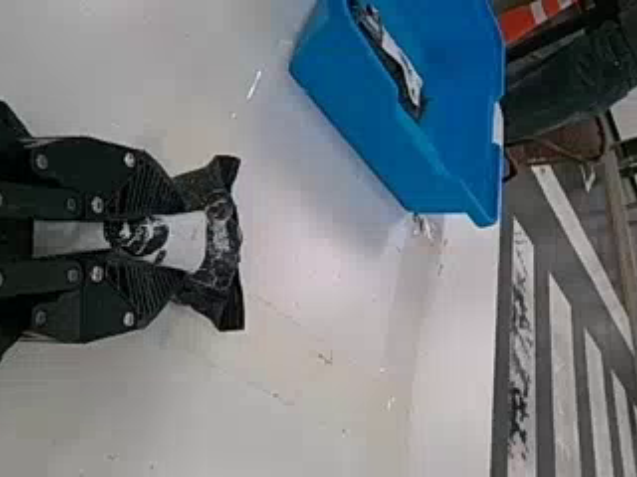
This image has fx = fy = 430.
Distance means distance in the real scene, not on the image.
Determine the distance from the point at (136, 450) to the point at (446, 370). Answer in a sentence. The straight-line distance between the point at (136, 450) and the point at (446, 370) is 11.9 inches.
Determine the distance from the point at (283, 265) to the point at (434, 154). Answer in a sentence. The straight-line distance between the point at (283, 265) and the point at (434, 154) is 5.9 inches.
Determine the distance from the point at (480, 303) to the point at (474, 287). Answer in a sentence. The straight-line distance between the point at (480, 303) and the point at (474, 287) is 0.8 inches.
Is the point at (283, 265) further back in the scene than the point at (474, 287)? No.
